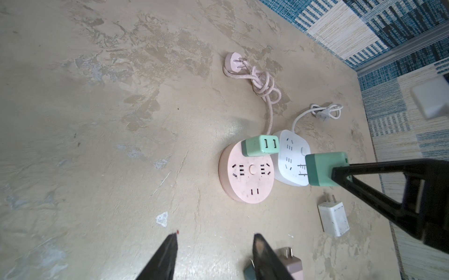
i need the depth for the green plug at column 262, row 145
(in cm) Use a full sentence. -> Along the camera's viewing axis, the green plug at column 262, row 145 is 23 centimeters out.
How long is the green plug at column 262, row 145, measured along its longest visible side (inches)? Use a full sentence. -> The real-world length of the green plug at column 262, row 145 comes to approximately 2 inches.
